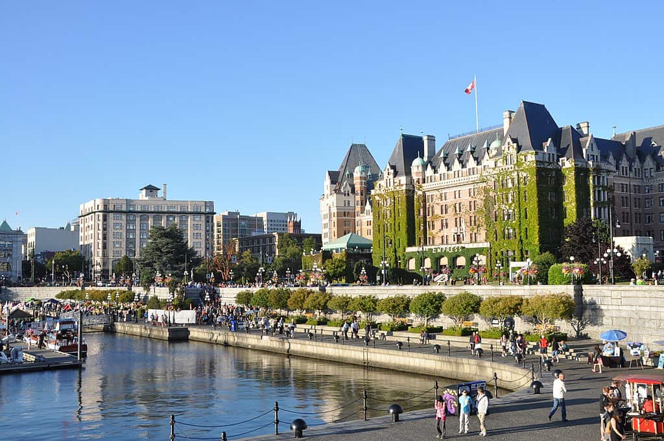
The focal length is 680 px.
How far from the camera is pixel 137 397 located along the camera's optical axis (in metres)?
47.6

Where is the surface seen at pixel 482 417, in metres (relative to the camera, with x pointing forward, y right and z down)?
(26.59, 5.85, 7.70)

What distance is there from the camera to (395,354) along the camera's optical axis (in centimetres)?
5547

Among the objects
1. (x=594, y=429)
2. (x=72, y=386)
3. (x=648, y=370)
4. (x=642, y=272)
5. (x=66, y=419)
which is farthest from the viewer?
(x=642, y=272)

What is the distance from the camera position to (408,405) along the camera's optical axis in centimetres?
4169

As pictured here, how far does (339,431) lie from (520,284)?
4220cm

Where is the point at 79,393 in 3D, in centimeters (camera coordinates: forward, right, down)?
(4947, -1831, 1258)

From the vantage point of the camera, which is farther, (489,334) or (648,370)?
(489,334)

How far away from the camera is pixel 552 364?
148 feet

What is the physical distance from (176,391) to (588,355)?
29.5 meters

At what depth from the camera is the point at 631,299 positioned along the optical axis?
53156mm

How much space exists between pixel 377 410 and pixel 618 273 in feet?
139

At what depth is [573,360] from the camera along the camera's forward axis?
47.4m

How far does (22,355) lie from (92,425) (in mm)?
29182

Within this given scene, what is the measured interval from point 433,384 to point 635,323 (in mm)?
16859

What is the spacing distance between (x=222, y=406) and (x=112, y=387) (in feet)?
43.4

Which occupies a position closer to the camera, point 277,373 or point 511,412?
point 511,412

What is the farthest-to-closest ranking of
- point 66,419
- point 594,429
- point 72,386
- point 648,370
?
point 72,386 > point 66,419 > point 648,370 > point 594,429

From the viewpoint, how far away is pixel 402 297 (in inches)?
2815

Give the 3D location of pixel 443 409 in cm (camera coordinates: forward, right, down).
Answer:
(2673, 436, 741)

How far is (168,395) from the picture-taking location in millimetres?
48156

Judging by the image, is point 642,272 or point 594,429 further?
point 642,272

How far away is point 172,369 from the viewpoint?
203ft
